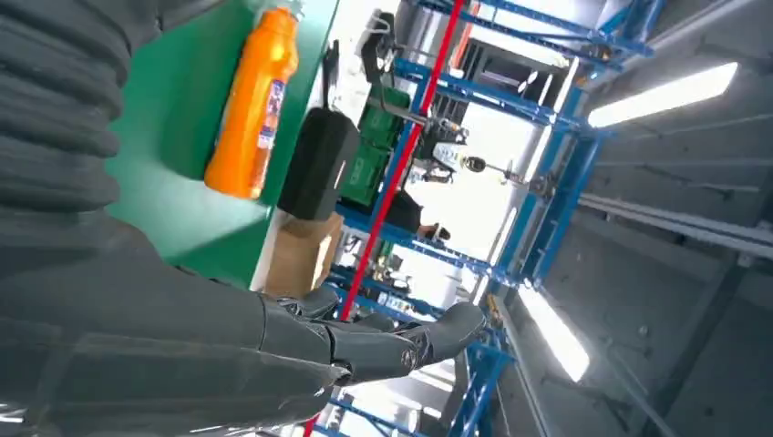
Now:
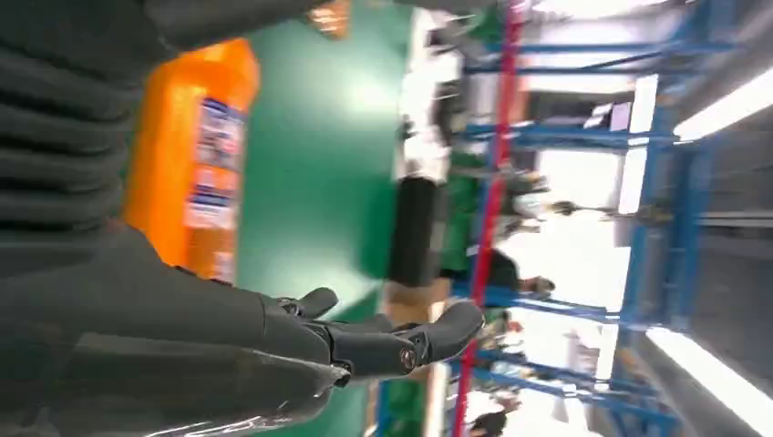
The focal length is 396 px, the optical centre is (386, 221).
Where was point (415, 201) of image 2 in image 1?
[322, 137]
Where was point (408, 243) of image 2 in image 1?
[309, 176]
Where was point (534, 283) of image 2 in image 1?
[432, 230]
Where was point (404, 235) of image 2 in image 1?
[306, 167]
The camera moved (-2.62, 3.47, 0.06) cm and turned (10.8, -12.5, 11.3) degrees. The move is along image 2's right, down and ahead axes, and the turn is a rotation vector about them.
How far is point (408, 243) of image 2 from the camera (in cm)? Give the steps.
Match in image 1: (309, 176)
Lens distortion: small
Without the rotation = (309, 176) rotated by (-10.8, 12.5, -11.3) degrees = (396, 258)
Parallax in y = 258 − 243 = 15 px
Pixels from centre = 258 − 221 = 37 px
Depth = (focal length × move down − pixels from centre × move ahead) / parallax = (396 × 3.47 − 37 × 0.06) / 15 = (1374.12 − 2.22) / 15 = 1371.9 / 15 = 91.5 cm
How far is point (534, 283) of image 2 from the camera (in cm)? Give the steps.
Match in image 1: (432, 230)
Lens distortion: small
Without the rotation = (432, 230) rotated by (-10.8, 12.5, -11.3) degrees = (534, 289)
Parallax in y = 289 − 283 = 6 px, too small to triangulate
Depth ≈ 286.9 cm
